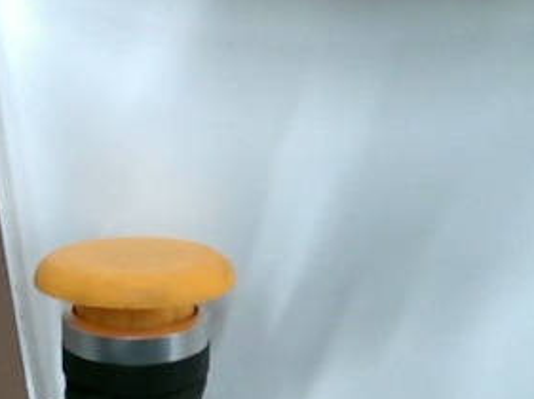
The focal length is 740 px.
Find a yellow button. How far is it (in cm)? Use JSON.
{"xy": [124, 282], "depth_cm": 13.8}
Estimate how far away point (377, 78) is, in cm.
23.0
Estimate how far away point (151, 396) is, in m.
0.141
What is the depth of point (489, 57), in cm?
22.3
